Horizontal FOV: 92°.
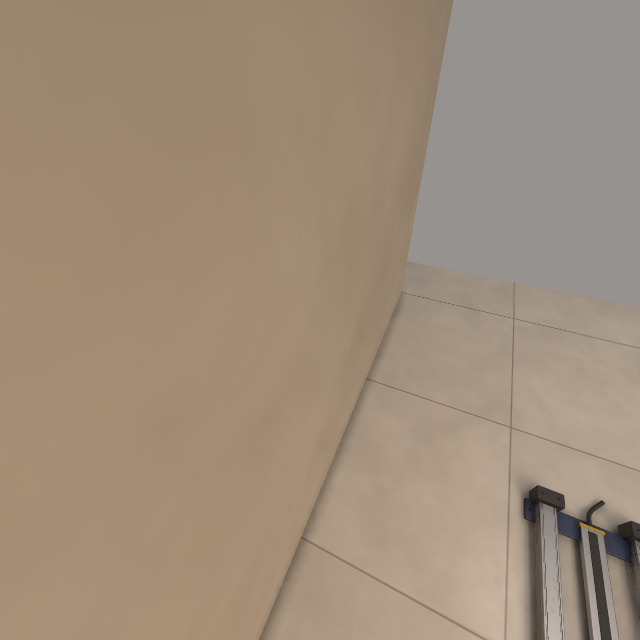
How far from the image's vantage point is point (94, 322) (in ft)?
0.587

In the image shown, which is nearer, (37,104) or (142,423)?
(37,104)

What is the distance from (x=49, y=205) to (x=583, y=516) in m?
1.347

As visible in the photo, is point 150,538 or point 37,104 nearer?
point 37,104

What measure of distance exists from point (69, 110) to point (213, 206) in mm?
104

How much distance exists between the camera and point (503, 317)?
1.486 metres

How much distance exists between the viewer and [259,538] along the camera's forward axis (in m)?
0.558

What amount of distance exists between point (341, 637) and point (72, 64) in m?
1.108

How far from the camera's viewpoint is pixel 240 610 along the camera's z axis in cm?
56.8

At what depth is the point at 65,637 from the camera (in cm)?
21.9

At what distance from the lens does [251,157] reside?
0.873ft

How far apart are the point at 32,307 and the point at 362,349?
0.924 metres

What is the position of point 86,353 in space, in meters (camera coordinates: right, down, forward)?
(-0.138, 0.020, 0.179)

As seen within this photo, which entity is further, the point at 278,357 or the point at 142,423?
the point at 278,357

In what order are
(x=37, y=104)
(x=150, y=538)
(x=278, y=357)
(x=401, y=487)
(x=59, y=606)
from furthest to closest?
(x=401, y=487)
(x=278, y=357)
(x=150, y=538)
(x=59, y=606)
(x=37, y=104)

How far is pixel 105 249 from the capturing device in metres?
0.174

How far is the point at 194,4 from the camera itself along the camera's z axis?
18.4cm

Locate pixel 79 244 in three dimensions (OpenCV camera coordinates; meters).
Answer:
(-0.127, -0.040, 0.161)

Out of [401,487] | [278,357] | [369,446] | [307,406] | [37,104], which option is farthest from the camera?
[369,446]

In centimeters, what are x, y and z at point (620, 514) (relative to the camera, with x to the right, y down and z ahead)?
(89.1, 57.7, 90.3)

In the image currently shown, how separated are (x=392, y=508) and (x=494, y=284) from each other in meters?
1.283

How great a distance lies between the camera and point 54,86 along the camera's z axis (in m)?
0.135

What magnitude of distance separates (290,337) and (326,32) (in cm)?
35.6
